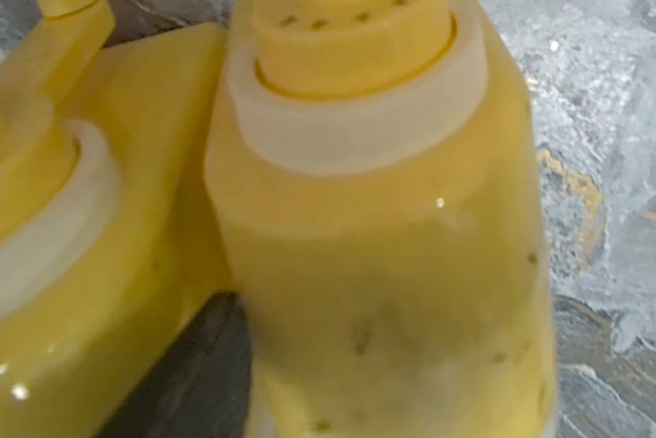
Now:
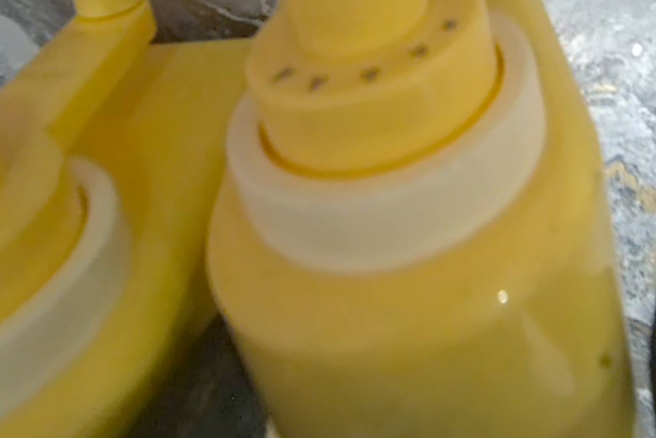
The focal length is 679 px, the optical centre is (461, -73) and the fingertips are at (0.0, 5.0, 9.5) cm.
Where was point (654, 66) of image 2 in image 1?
[570, 60]
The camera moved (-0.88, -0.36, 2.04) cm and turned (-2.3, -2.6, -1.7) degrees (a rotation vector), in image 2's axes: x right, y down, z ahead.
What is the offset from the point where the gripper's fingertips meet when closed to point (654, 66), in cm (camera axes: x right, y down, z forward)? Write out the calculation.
Match in image 1: (570, 60)
Lens distortion: small
Without the rotation = (570, 60) rotated by (2.3, 2.6, 1.7) degrees = (597, 36)
Parallax in x = 597 − 654 = -57 px
Pixels from centre = 597 − 461 = 136 px
Depth = (focal length × move right − pixels from centre × move ahead) / parallax = (679 × (-0.88) − 136 × 2.04) / (-57) = (-597.52 − 277.44) / (-57) = -874.96 / (-57) = 15.4 cm
Right of the camera ≈ 4.4 cm
Down from the camera ≈ 2.9 cm
Offset = (right, down, depth) − fingertips = (4.4, 2.9, 15.4) − (0.0, 5.0, 9.5) = (4.4, -2.1, 5.9) cm
Between the fingers? no
